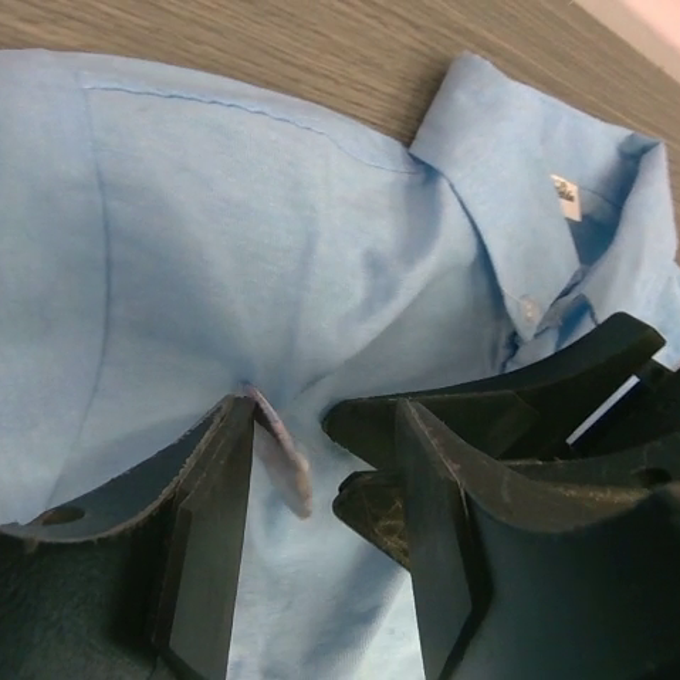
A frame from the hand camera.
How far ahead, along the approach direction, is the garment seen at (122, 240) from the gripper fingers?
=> 2.9 centimeters
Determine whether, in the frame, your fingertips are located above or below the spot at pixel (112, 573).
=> above
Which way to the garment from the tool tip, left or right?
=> left
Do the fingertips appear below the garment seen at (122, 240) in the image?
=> yes
